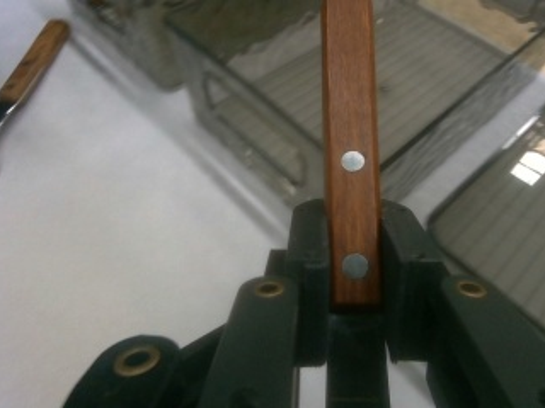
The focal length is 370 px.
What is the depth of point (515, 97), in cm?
30.3
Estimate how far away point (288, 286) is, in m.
0.069
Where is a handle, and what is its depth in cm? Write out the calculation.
Position in the image: (348, 29)
Edge pixels: (326, 155), (377, 154)
Span in the image = √((377 − 326)² + (155 − 154)²) = 51 px
Physical span ≈ 1.2 cm
Distance from the camera = focal length × physical span / span in the image = 370 × 1.2 / 51 = 8.7 cm
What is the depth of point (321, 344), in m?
0.073
